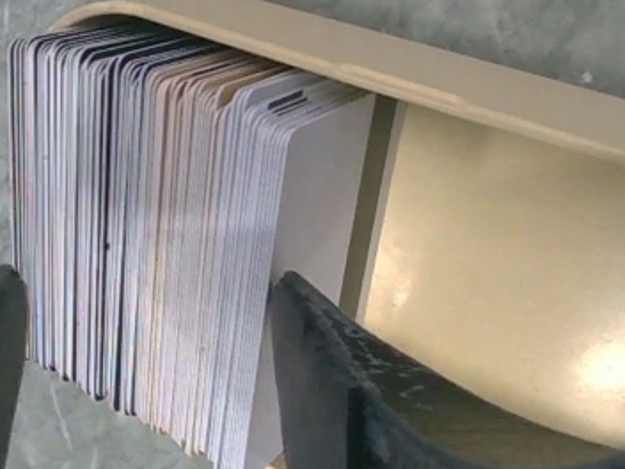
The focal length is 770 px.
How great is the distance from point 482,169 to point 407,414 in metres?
0.11

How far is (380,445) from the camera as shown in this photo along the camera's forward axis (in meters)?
0.07

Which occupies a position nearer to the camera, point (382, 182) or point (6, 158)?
point (382, 182)

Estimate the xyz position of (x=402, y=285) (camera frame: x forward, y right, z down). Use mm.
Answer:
(204, 22, 13)

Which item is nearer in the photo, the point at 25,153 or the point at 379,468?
the point at 379,468

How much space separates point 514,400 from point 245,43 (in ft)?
0.37

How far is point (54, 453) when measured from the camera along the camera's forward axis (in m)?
0.31

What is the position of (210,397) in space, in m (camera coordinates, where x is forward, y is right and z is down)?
(0.170, -0.023, 0.036)

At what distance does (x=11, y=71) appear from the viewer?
0.537ft

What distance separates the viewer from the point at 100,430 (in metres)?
0.29

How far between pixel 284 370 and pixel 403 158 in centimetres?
7.4

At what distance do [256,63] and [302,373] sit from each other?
0.07 meters

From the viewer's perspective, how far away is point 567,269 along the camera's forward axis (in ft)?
0.60

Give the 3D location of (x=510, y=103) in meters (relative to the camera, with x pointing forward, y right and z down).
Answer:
(0.142, 0.034, -0.023)

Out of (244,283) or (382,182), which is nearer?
(244,283)

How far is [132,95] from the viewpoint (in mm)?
150

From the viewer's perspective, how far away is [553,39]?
170 mm

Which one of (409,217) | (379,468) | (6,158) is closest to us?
(379,468)

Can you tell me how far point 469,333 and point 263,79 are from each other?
8.7 centimetres

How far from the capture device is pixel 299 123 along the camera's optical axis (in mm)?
144

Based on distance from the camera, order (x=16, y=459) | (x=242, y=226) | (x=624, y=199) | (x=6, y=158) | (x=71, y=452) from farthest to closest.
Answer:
1. (x=16, y=459)
2. (x=71, y=452)
3. (x=6, y=158)
4. (x=624, y=199)
5. (x=242, y=226)

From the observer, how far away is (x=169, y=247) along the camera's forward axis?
6.30 inches
